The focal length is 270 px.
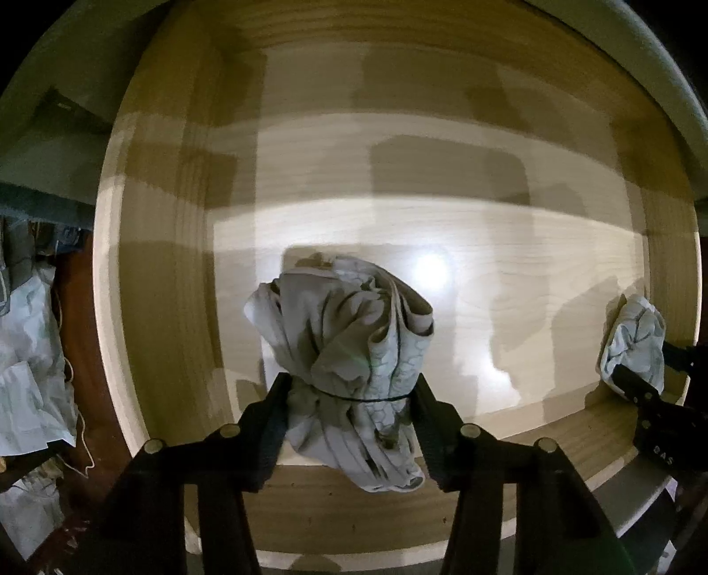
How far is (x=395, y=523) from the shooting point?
0.306ft

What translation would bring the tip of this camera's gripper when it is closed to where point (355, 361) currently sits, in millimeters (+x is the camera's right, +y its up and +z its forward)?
(2, 16, -43)

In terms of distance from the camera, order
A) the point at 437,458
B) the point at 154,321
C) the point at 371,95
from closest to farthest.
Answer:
1. the point at 437,458
2. the point at 154,321
3. the point at 371,95

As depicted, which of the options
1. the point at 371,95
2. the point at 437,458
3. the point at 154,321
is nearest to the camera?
the point at 437,458

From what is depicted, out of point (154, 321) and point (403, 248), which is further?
point (403, 248)

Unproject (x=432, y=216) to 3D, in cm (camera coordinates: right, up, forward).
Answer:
(4.6, 4.8, 14.0)

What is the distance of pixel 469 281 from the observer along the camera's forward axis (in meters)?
0.14

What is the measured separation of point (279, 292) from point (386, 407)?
2.33 inches

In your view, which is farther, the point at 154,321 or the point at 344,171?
the point at 344,171

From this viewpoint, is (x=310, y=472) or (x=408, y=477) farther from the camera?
(x=310, y=472)

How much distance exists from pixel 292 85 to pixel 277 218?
0.09 metres

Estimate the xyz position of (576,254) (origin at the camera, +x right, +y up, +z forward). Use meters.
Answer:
(0.165, 0.036, 0.144)

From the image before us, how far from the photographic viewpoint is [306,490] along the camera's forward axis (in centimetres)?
12.3

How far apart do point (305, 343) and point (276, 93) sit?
152 millimetres

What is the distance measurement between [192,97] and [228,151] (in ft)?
0.14

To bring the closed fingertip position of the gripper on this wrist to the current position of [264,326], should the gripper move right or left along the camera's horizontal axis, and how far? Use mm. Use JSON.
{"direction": "left", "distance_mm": 33}

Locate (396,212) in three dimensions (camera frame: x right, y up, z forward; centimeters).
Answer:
(2.5, 4.9, 13.9)

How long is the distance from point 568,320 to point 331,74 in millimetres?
232

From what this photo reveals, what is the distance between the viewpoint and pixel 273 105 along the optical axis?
5.08 inches

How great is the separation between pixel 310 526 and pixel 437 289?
0.14 metres

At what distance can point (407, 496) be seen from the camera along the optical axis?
0.11 m

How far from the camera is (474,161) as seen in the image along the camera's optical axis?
0.14 meters

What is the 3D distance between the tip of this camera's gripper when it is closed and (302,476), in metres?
0.07

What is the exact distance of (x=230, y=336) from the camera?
5.54 inches

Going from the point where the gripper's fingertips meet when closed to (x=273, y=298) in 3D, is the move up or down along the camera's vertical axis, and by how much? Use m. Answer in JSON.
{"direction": "up", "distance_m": 0.037}

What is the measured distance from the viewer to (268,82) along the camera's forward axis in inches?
4.99

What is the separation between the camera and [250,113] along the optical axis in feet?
0.42
